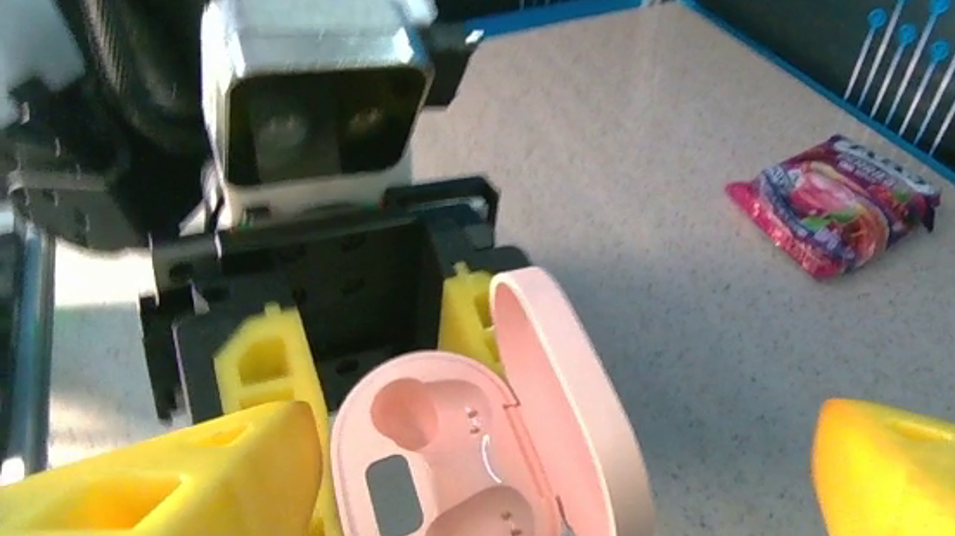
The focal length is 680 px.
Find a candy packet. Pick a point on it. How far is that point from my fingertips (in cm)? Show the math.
Where the fingertips would meet: at (566, 436), depth ≈ 9.3 cm
Candy packet: at (834, 206), depth ≈ 52.3 cm
Ahead = object depth − fingertip depth = 52.3 − 9.3 = 43.0 cm
Right of the fingertips ≈ 21.4 cm
Down from the fingertips ≈ -1.8 cm
Straight-line distance = √(ahead² + right² + down²) = √(43.0² + 21.4² + (-1.8)²) = 48.1 cm
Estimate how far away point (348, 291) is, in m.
0.191
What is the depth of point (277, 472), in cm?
8.1
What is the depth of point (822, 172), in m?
0.555
